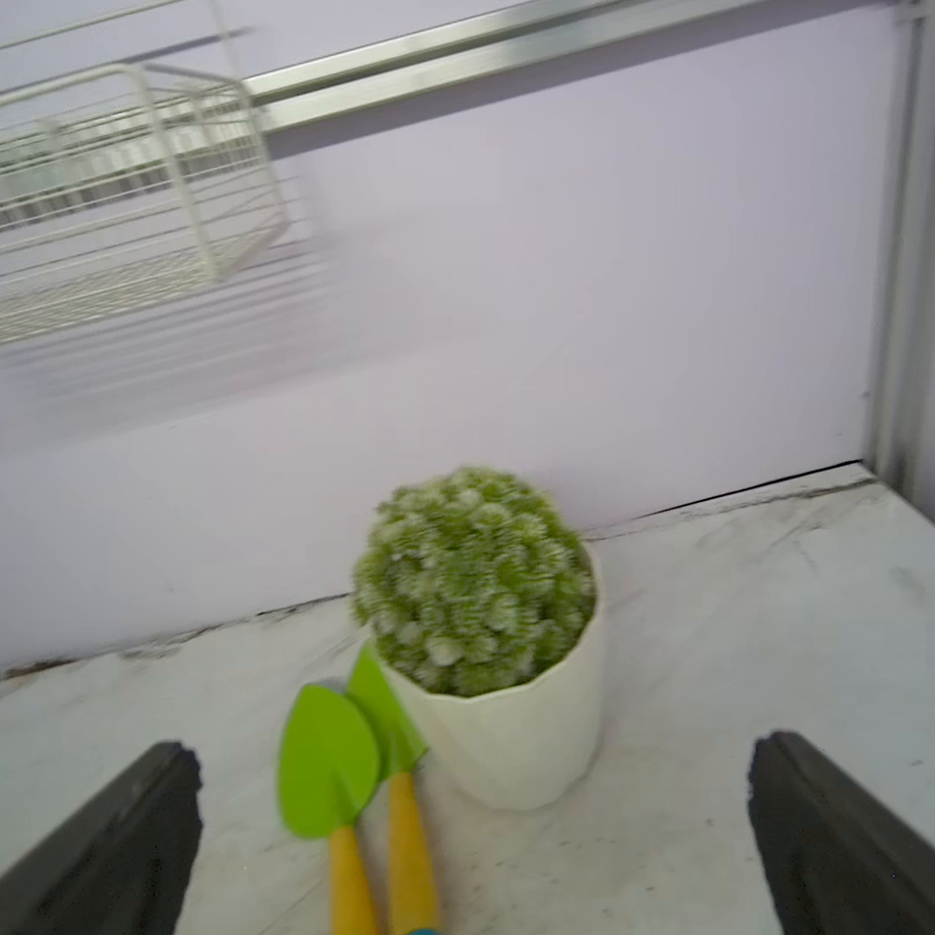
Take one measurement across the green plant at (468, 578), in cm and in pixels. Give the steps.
True span ≈ 11.4 cm
Opposite edges: (436, 478), (503, 687)
Span in the image = sqrt((503 - 436)^2 + (687 - 478)^2) = 219 px
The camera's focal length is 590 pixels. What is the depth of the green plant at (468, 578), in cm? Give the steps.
Distance from the camera = focal length * true span / span in the image = 590 * 11.4 / 219 = 30.7 cm
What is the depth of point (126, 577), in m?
0.528
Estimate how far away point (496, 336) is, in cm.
45.9
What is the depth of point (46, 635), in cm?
55.4
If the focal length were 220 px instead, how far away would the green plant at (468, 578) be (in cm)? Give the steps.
Distance from the camera = focal length * true span / span in the image = 220 * 11.4 / 219 = 11.5 cm
